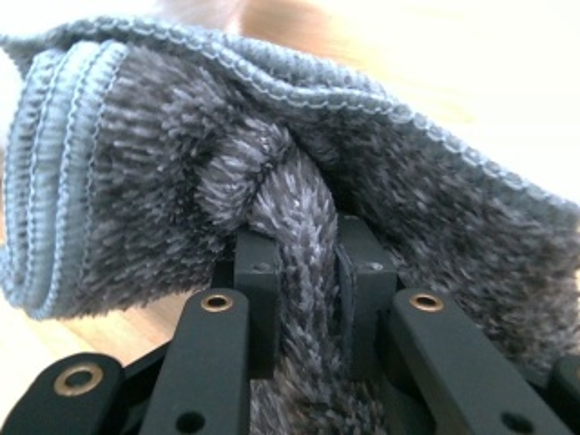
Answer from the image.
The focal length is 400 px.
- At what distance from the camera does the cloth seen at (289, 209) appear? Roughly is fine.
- About 8 centimetres.
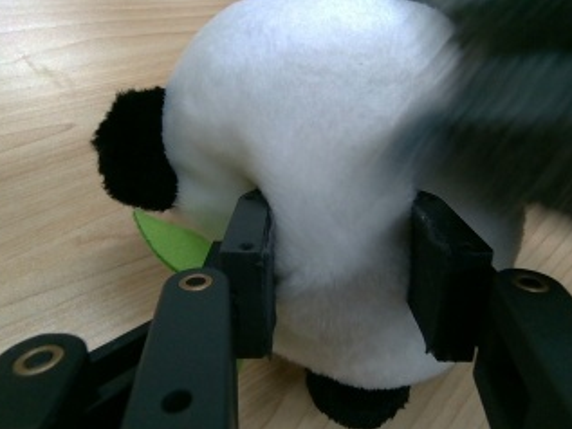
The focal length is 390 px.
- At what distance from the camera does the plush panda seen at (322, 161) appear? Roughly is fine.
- About 9 centimetres.
